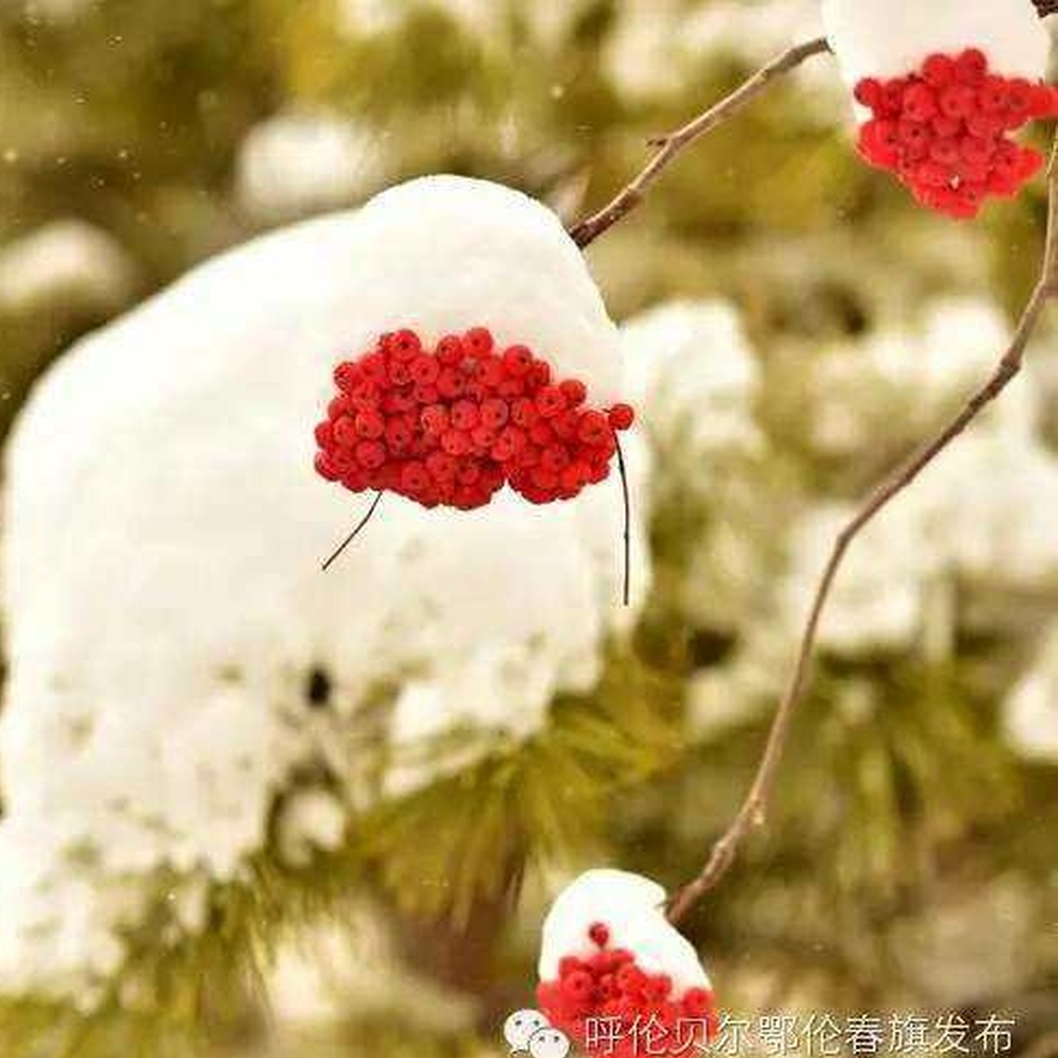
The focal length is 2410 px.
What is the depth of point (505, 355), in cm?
69.9
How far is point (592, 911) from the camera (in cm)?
82.2
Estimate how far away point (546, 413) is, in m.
0.694
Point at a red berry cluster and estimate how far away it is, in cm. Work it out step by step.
Location: (463, 424)
Endpoints: (326, 413), (628, 426)
Apparent size = sqrt((628 - 326)^2 + (426 - 413)^2) = 302 px
True size ≈ 8.7 cm
Depth = focal length * true size / apparent size = 2410 * 8.7 / 302 = 69.4 cm
